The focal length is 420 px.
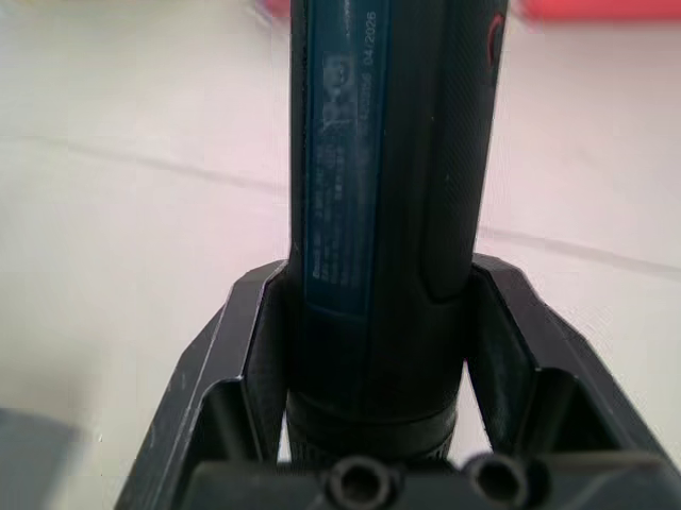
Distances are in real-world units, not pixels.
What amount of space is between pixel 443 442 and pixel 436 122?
0.211 feet

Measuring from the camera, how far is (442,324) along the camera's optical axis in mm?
74

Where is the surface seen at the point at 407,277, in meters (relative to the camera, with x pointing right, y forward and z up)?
(0.010, 0.067, -0.004)

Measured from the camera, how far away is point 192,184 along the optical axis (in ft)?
0.981

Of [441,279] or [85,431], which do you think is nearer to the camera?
[441,279]

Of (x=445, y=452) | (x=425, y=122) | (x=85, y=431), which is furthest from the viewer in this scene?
(x=85, y=431)

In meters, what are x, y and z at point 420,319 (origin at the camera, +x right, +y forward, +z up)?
(0.013, 0.071, -0.012)

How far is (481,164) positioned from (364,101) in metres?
0.023

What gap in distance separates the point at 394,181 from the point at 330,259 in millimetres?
16

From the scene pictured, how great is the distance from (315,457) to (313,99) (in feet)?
0.221

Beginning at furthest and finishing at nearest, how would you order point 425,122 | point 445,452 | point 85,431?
point 85,431, point 445,452, point 425,122

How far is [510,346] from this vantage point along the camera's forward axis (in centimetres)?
6.4

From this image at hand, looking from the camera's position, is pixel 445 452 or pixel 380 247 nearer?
pixel 380 247

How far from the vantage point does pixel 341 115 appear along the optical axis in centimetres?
6.2

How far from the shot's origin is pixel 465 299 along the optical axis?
0.254 ft

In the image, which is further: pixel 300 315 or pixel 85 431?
pixel 85 431

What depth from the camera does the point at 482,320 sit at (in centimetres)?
7.5

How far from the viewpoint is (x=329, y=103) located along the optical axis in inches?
2.46

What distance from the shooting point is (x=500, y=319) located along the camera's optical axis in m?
0.067

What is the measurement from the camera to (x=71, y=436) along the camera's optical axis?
211mm

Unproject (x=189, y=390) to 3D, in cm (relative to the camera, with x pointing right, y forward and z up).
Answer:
(-2.1, 5.8, -1.9)

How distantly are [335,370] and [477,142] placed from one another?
0.046 meters
